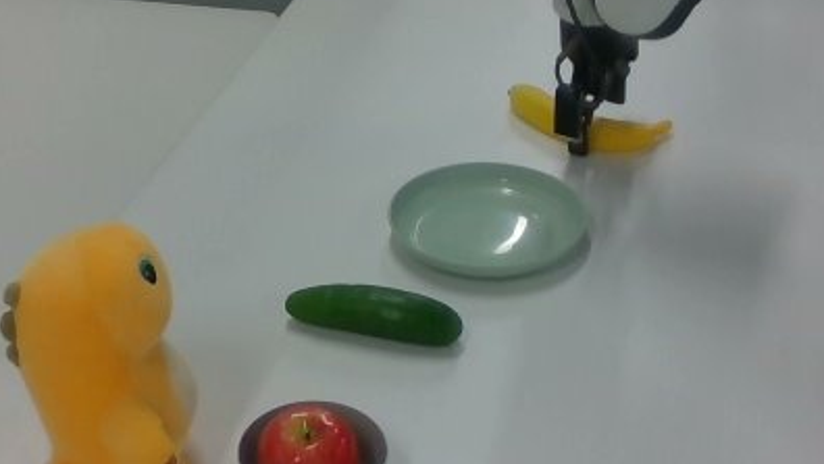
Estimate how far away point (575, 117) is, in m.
1.343
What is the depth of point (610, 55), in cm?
131.5
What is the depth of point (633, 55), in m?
1.417
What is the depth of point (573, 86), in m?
1.334
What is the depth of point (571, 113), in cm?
134.3
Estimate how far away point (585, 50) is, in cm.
131.6
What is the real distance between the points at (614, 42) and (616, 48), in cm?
1.0
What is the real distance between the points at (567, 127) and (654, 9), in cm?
25.5
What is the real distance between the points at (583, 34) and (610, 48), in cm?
3.2
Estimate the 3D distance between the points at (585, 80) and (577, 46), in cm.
4.0
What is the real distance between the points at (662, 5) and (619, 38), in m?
0.191
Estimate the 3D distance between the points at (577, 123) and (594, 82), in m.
0.048
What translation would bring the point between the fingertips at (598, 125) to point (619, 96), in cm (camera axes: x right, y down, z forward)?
2.6, -3.4, 1.0
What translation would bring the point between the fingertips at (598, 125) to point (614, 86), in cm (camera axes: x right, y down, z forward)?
2.0, -4.5, 0.3
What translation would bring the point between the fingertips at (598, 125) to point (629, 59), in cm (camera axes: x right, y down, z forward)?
3.1, -7.3, -1.3
